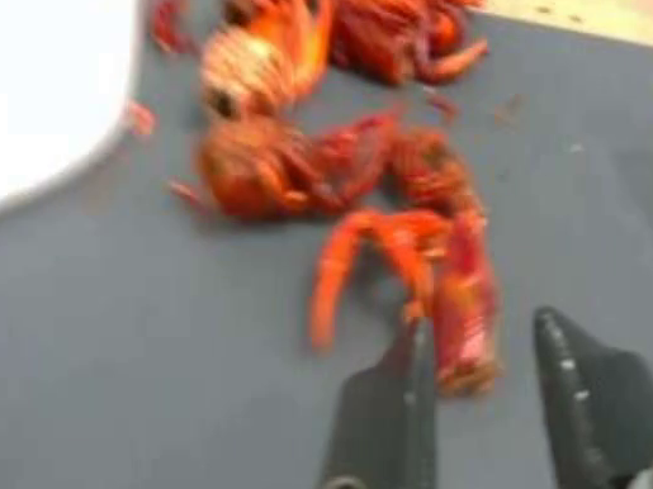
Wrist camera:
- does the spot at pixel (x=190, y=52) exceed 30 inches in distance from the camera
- no
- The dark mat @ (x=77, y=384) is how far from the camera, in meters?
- 0.188 meters
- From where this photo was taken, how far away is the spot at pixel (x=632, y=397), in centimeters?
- 9.9 centimeters
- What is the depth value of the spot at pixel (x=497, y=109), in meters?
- 0.366 meters
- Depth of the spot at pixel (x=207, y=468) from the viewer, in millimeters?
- 175 millimeters
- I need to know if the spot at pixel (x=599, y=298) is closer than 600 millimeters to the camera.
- yes
